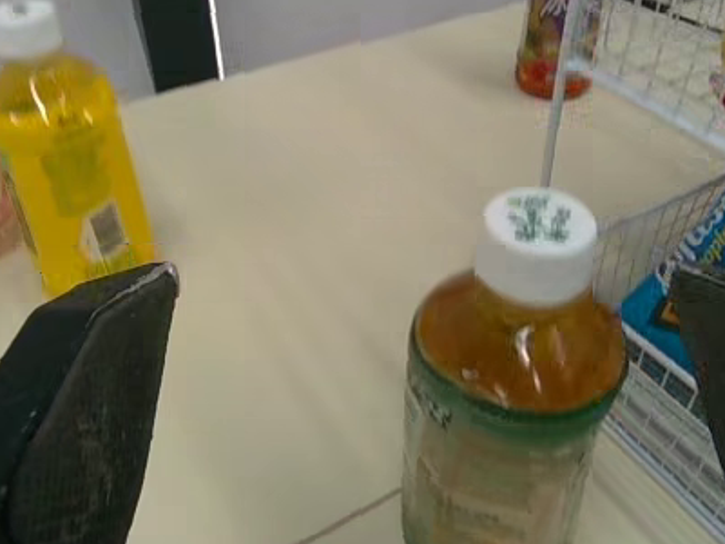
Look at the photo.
Let me know the depth of the amber bottle at pixel x=506, y=436. I need it in cm. Digits only. 19.9
Distance of pixel x=252, y=258 from the lens in cm? Digits only. 41.7
Quick check: how far is pixel x=252, y=349 from the amber bottle at pixel x=506, y=436 in cm? Digits only. 19.1
Pixel x=363, y=405 is less than 20 cm from camera, true? Yes or no? No
Please report the distance between the lens and pixel x=11, y=95. I need it in cm. Digits only. 31.1
